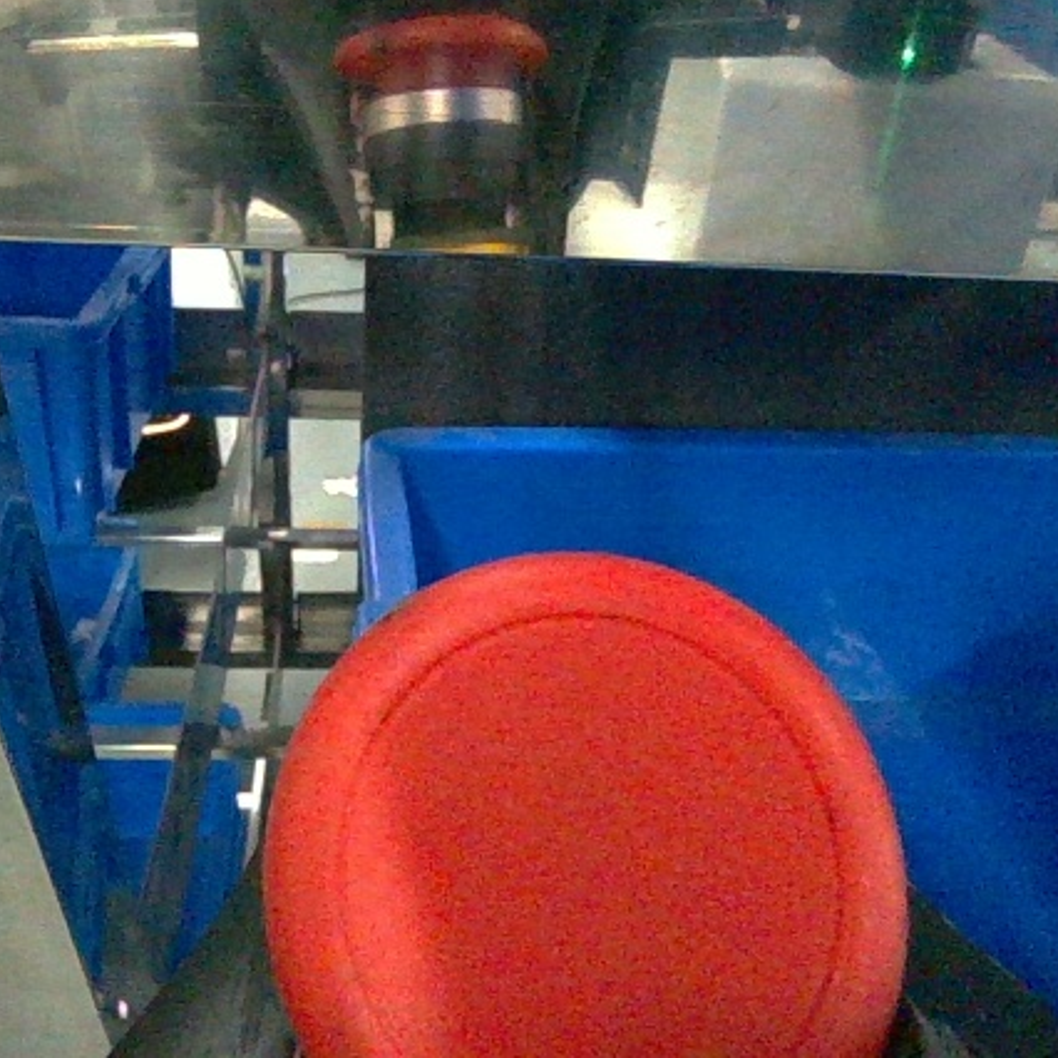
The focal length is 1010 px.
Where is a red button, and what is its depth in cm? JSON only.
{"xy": [589, 820], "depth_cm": 6.4}
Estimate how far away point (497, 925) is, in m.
0.062
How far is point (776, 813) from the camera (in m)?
0.064
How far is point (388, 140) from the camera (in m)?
0.112
